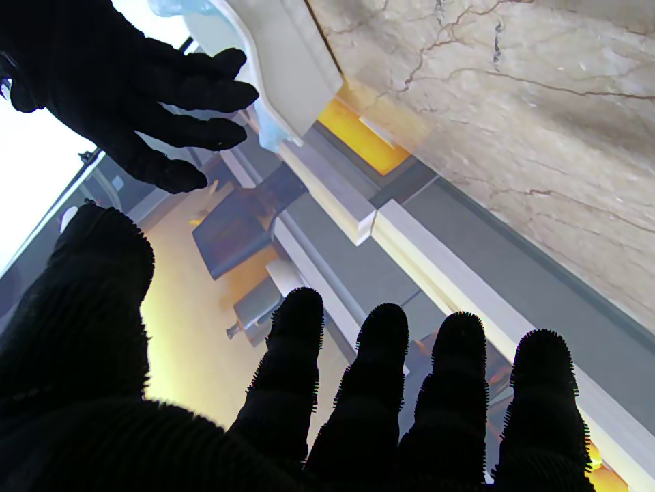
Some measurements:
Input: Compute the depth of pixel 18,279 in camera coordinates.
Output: About 1.13 metres.
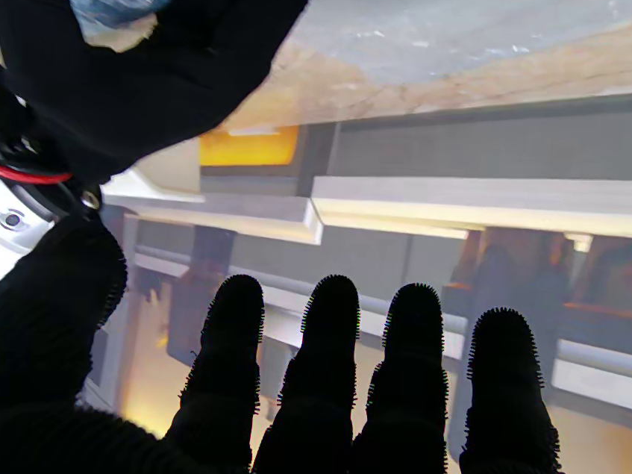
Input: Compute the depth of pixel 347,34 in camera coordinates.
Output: About 0.33 metres.
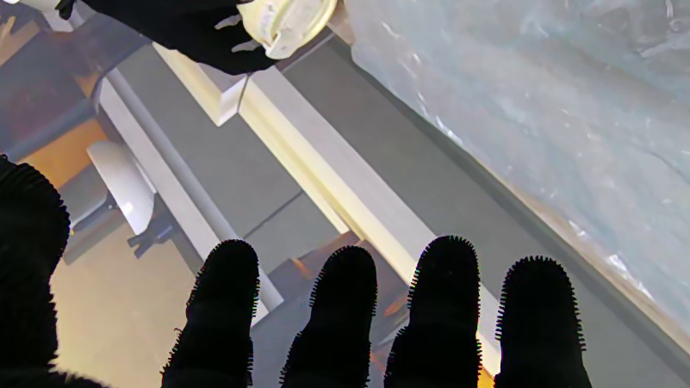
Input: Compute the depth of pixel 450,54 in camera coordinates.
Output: About 0.35 metres.
